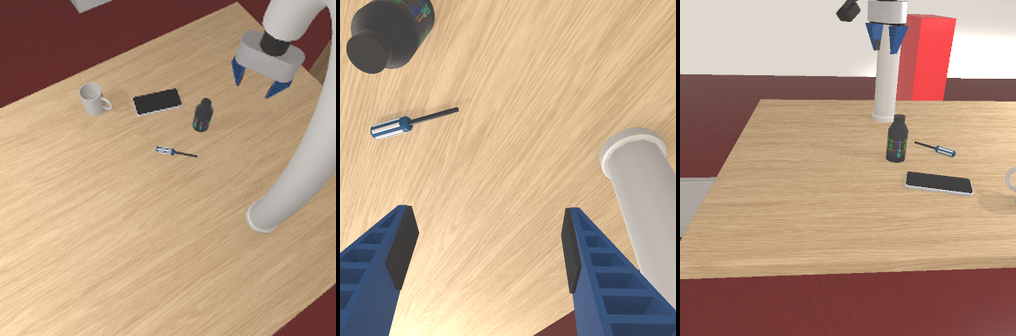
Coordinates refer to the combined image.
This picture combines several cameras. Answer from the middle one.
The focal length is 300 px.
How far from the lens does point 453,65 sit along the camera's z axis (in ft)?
1.184

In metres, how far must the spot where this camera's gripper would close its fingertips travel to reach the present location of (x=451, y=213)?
0.423

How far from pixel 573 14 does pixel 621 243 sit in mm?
437

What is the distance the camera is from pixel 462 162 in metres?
0.460

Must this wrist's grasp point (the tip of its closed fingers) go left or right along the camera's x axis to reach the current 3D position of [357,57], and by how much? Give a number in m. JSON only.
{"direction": "left", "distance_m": 0.108}

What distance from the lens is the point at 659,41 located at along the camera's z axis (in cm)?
33.7

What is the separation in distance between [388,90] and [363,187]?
198 millimetres

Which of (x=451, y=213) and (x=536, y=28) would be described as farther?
(x=451, y=213)

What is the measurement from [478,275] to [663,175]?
1.553 ft

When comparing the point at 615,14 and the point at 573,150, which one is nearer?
the point at 615,14

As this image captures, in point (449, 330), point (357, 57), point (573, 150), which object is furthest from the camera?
point (449, 330)

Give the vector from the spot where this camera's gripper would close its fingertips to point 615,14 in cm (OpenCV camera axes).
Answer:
(12.3, -18.7, 18.8)

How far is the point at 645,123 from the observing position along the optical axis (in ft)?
1.340

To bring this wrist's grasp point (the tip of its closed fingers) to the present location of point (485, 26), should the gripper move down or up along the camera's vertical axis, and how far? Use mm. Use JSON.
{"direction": "up", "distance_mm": 179}

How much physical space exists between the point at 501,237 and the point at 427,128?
0.885 ft

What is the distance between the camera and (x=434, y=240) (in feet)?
1.951

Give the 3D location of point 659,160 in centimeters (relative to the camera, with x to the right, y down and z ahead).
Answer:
(18.6, -0.9, 37.1)

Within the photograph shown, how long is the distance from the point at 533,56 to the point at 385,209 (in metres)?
0.369

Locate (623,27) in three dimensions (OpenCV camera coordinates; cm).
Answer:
(12.7, -15.3, 32.9)

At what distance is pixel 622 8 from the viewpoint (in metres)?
0.317

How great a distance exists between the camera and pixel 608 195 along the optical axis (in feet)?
1.644

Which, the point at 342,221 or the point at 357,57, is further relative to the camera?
the point at 342,221

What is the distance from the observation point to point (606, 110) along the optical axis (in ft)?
1.301

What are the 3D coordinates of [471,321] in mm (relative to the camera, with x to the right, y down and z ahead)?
(-101, 430, 841)

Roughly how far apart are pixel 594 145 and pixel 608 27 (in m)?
0.161

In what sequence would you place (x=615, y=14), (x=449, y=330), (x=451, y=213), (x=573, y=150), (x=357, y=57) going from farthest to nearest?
(x=449, y=330) > (x=451, y=213) > (x=573, y=150) > (x=615, y=14) > (x=357, y=57)

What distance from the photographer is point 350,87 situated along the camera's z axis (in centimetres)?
38.3
